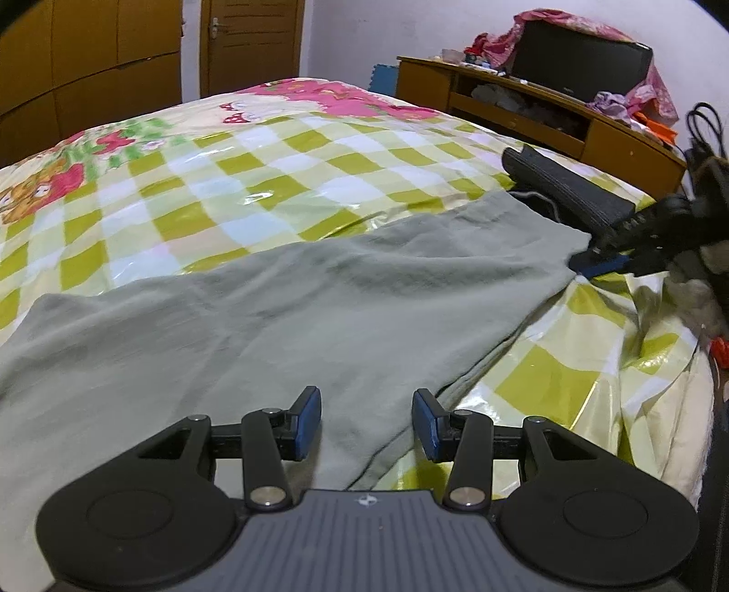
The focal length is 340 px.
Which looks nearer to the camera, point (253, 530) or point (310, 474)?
point (253, 530)

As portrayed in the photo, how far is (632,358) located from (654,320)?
0.229 feet

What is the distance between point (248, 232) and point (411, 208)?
17.0 cm

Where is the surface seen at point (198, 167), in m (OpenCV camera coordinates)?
(-0.229, -0.202, 0.393)

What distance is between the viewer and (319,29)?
2.221 meters

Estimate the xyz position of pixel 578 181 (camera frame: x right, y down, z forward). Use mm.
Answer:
(327, -205, 420)

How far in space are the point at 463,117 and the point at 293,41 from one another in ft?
7.177

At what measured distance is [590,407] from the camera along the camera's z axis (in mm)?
172

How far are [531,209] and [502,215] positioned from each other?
0.074m

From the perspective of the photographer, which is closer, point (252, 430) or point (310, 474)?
point (252, 430)

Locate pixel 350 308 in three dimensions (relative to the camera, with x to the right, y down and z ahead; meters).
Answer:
(-0.011, -0.004, 0.231)

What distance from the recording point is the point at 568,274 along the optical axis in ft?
0.896

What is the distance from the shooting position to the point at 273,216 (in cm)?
31.9

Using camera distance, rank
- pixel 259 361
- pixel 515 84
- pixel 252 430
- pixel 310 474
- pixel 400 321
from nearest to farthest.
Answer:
pixel 252 430 < pixel 310 474 < pixel 259 361 < pixel 400 321 < pixel 515 84

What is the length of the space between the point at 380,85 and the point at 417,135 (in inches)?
73.39

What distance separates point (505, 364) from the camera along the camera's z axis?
0.687ft

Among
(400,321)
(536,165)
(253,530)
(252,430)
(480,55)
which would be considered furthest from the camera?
(480,55)

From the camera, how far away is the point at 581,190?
0.390m

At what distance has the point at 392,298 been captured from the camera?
10.23 inches

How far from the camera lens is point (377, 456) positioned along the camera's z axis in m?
0.157

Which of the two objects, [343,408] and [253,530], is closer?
[253,530]

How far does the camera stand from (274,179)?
0.378 meters

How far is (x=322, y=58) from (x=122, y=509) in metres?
3.310
